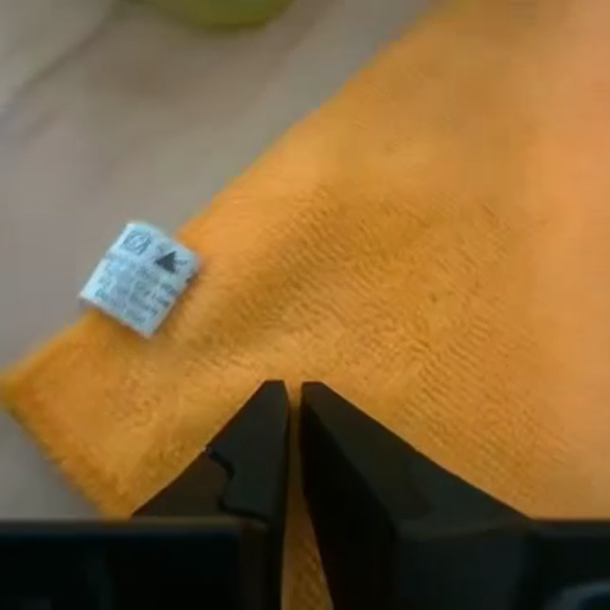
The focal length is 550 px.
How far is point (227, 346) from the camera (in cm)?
10.9
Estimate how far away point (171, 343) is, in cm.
10.9
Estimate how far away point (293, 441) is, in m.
0.098
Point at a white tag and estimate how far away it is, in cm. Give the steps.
Location: (139, 275)
Endpoints: (113, 318), (168, 237)
Apparent size = sqrt((168 - 113)^2 + (318 - 237)^2) = 98 px
True size: about 2.0 cm
Distance = focal length * true size / apparent size = 550 * 2.0 / 98 = 11.2 cm
